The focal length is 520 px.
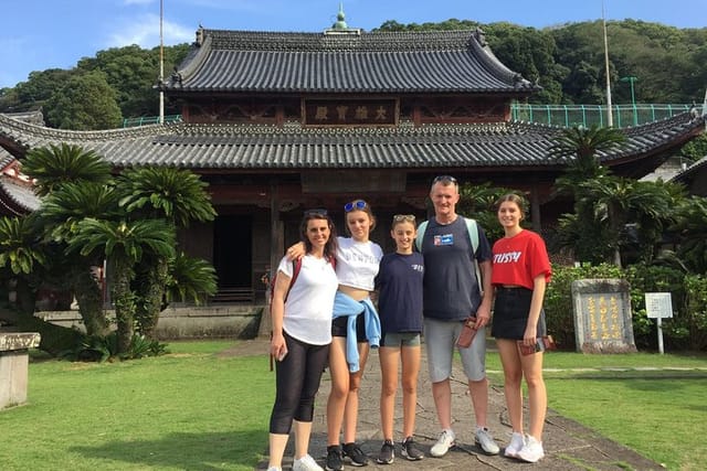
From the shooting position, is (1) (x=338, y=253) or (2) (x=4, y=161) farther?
(2) (x=4, y=161)

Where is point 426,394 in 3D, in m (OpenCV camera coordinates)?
(0.80, 1.73, 5.68)

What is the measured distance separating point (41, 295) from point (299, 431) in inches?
587

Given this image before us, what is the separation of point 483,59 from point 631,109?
2442 centimetres

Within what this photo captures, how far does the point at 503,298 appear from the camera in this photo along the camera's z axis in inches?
141

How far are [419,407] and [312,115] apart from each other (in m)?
11.8

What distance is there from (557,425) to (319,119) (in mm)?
12501

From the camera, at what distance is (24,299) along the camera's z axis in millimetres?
9586

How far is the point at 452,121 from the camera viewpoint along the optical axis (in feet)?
50.9

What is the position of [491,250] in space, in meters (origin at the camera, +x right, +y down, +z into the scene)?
(1.01, 0.11, 3.82)

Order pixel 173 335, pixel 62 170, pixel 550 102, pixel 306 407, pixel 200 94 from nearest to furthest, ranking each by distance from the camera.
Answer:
pixel 306 407
pixel 62 170
pixel 173 335
pixel 200 94
pixel 550 102

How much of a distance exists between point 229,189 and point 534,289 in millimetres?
11432

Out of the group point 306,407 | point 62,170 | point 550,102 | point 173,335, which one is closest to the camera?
point 306,407

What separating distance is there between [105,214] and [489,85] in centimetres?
1160

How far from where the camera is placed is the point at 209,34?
767 inches

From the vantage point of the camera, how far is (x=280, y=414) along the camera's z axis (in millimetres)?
3170

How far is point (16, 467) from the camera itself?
346cm

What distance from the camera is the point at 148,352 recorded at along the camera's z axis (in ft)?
30.6

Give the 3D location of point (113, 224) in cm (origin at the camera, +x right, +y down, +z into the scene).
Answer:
(-392, -18, 852)

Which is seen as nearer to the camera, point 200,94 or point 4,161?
point 200,94

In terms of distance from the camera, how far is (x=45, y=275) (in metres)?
9.27

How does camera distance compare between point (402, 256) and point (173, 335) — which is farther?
point (173, 335)

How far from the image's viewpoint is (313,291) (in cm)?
322
